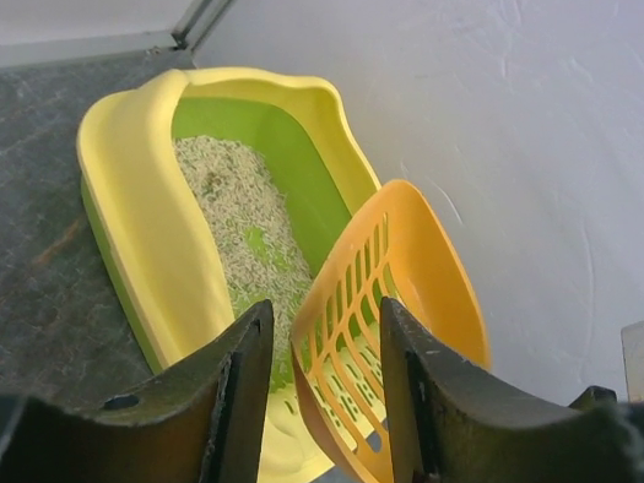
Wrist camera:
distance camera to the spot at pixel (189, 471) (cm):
6.3
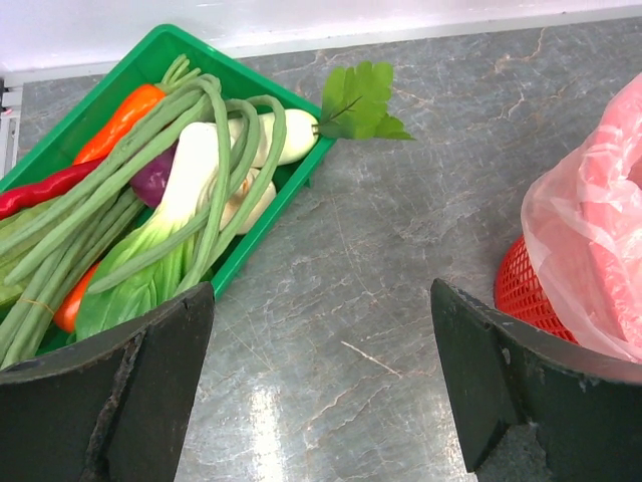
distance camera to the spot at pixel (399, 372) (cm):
39.0
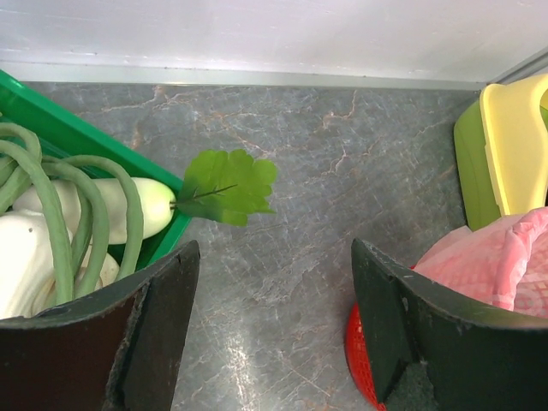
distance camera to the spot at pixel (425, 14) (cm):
46.1
